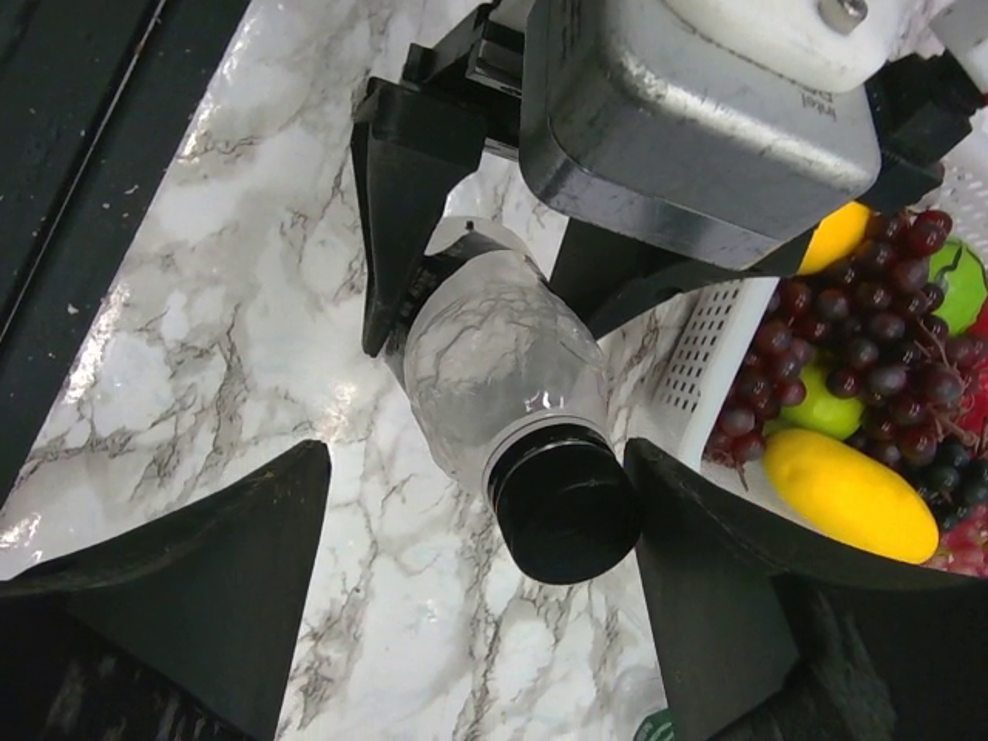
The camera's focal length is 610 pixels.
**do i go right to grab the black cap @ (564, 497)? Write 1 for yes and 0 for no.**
1

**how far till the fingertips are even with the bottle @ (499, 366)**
The bottle @ (499, 366): 0.014 meters.

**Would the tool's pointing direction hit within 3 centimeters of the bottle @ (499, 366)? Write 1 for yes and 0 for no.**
1

